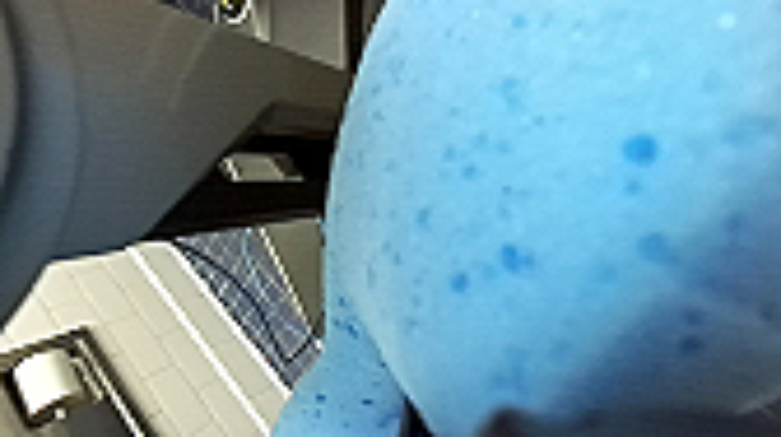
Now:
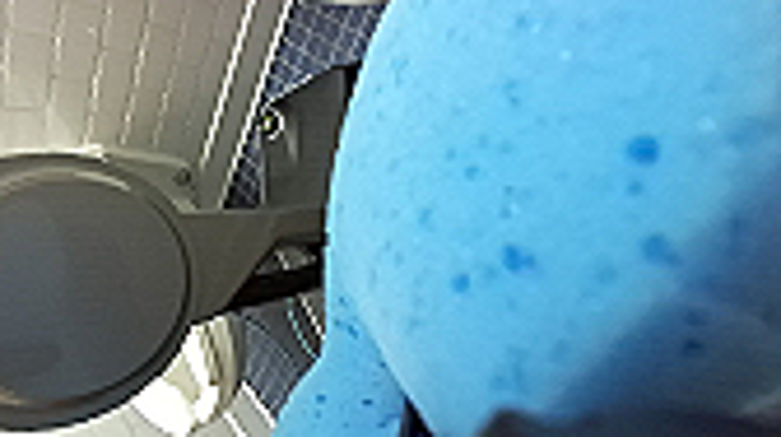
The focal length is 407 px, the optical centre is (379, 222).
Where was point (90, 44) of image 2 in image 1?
out of view
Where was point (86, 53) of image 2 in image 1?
out of view
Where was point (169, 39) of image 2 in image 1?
out of view
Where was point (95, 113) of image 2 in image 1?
out of view
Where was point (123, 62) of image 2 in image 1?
out of view
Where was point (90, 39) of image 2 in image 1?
out of view
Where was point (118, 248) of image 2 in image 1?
out of view
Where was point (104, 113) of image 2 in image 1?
out of view
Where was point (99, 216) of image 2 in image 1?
out of view
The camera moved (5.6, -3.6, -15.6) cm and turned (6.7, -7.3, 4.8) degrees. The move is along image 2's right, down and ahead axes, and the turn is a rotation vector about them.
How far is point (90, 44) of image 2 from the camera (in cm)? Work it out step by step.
Match in image 1: out of view, so can't triangulate
Depth ≈ 84.3 cm
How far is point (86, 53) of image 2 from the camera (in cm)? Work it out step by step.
Match in image 1: out of view, so can't triangulate
Depth ≈ 84.6 cm
